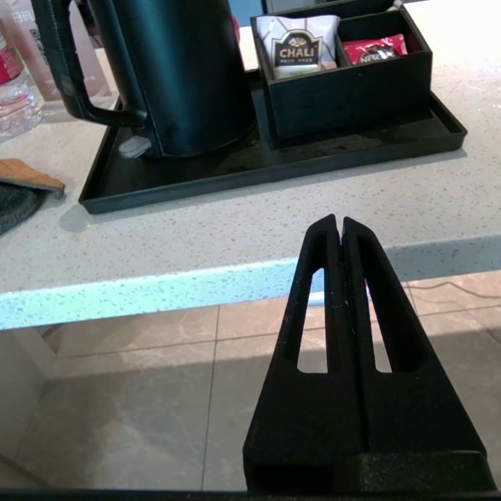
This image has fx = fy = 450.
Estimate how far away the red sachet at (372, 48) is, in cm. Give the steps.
Actual size ≈ 6.5 cm
Edges: (346, 54), (404, 43)
Apparent size = √((404 − 346)² + (54 − 43)²) = 59 px
Distance = focal length × actual size / apparent size = 450 × 6.5 / 59 = 49.6 cm
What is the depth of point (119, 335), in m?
1.430
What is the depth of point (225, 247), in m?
0.372
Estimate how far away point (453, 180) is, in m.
0.402
